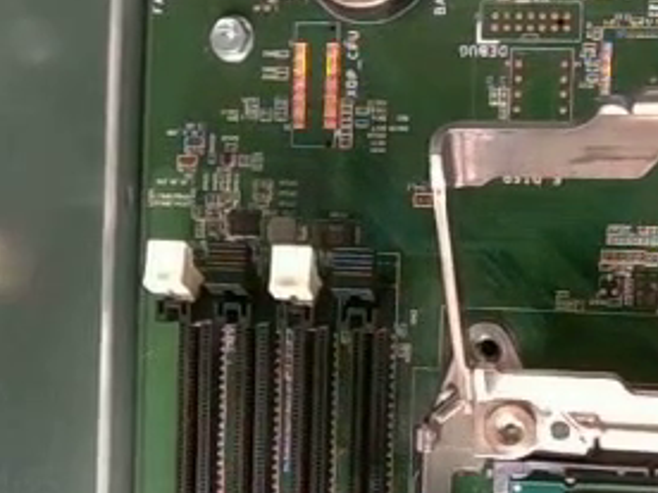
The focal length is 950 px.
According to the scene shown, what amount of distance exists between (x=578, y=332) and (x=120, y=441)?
81mm

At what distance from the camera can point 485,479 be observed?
15.4 centimetres

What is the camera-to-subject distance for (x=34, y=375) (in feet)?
0.481

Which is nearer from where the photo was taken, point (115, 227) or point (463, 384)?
point (463, 384)

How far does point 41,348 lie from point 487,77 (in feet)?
0.271

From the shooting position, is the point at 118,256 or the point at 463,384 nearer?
the point at 463,384

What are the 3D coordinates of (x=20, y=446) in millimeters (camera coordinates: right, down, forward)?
(-45, 30, 143)

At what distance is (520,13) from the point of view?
0.510ft

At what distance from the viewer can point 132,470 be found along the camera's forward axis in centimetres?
17.0

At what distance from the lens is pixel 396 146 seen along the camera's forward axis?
0.160 meters

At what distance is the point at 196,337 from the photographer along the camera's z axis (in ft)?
0.535

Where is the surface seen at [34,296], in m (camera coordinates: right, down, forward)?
(-0.043, 0.008, 0.147)

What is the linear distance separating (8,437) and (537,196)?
0.089 m

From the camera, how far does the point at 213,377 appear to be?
16.3cm

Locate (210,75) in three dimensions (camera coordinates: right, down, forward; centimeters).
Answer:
(-2.0, -3.0, 16.9)

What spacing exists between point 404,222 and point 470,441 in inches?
1.50

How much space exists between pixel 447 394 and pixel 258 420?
0.106 feet

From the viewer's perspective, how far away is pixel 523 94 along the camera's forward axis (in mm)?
155

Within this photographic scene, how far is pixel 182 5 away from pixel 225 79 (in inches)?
0.60

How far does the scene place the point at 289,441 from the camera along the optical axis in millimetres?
161
